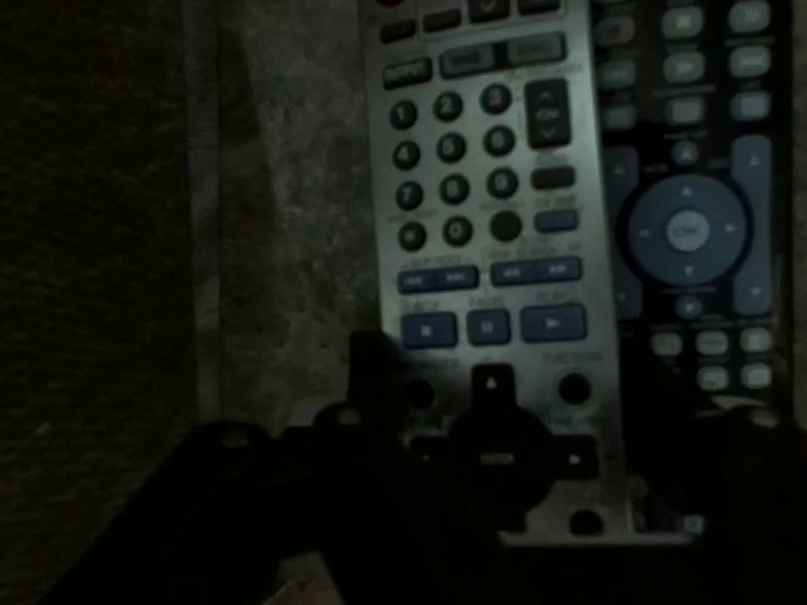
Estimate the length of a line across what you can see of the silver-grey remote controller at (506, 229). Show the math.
Real size ≈ 4.8 cm
Edge pixels: (376, 240), (605, 221)
Apparent size = √((605 - 376)² + (240 - 221)²) = 230 px
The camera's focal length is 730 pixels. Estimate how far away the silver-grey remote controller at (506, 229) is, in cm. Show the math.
Depth = focal length · real size / apparent size = 730 · 4.8 / 230 = 15.2 cm
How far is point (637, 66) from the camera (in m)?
0.171
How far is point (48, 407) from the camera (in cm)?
13.8
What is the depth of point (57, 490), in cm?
14.1
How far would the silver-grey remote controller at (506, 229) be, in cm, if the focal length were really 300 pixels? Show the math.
Depth = focal length · real size / apparent size = 300 · 4.8 / 230 = 6.3 cm
